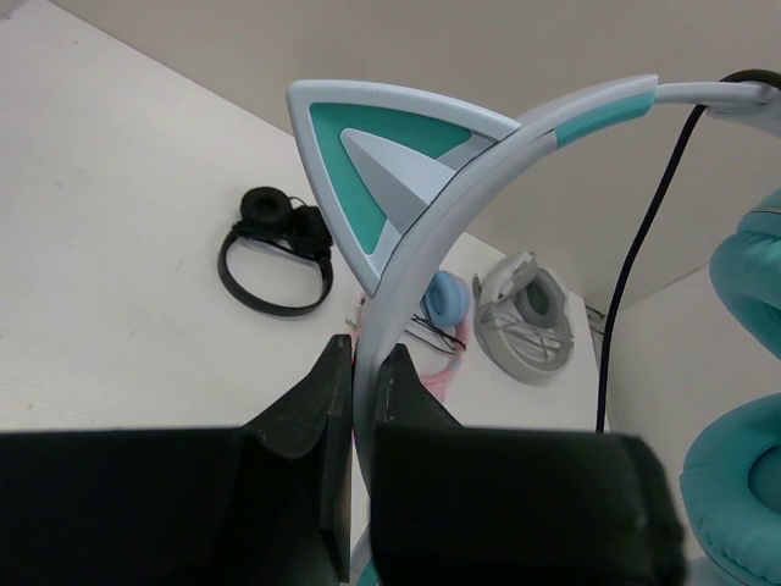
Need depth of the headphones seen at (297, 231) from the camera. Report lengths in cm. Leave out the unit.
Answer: 64.9
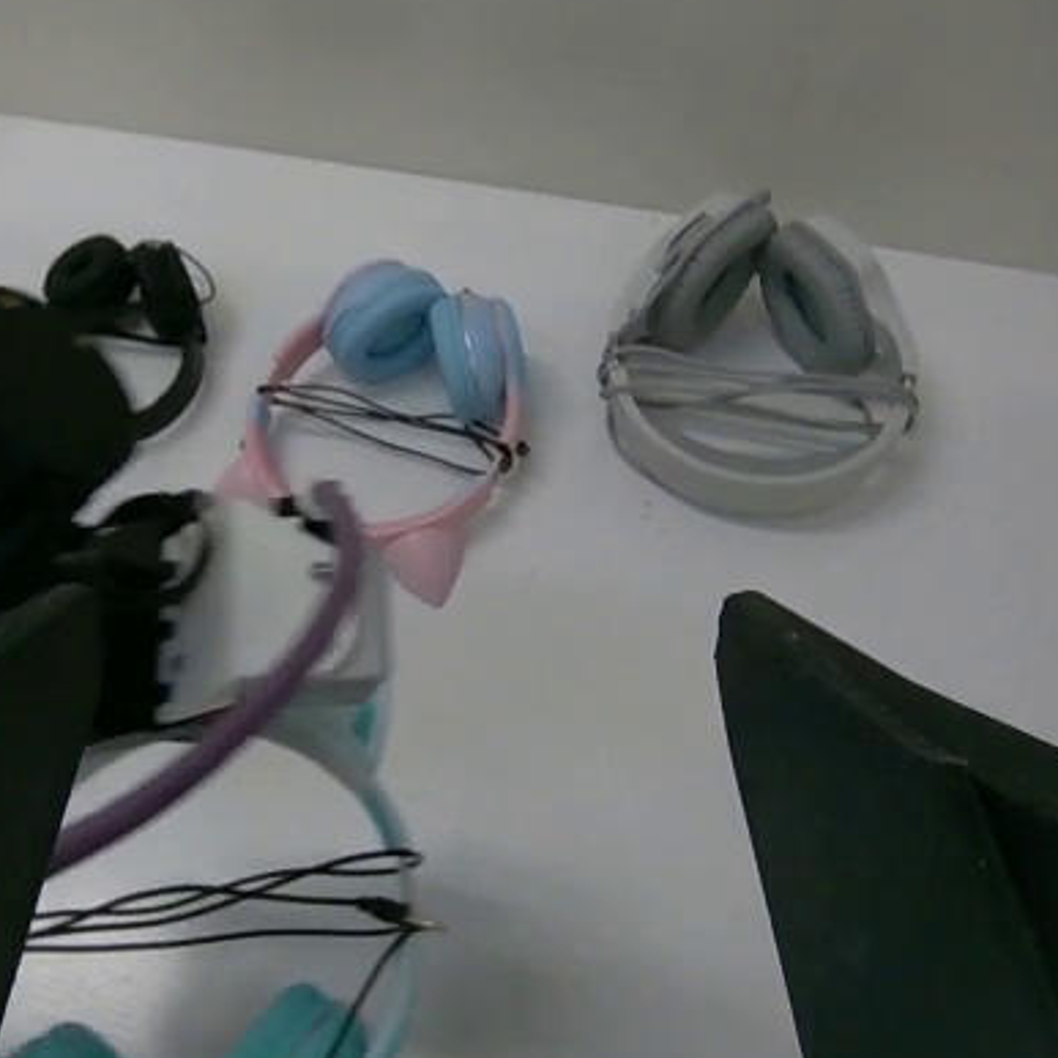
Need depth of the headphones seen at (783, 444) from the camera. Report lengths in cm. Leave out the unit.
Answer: 68.3
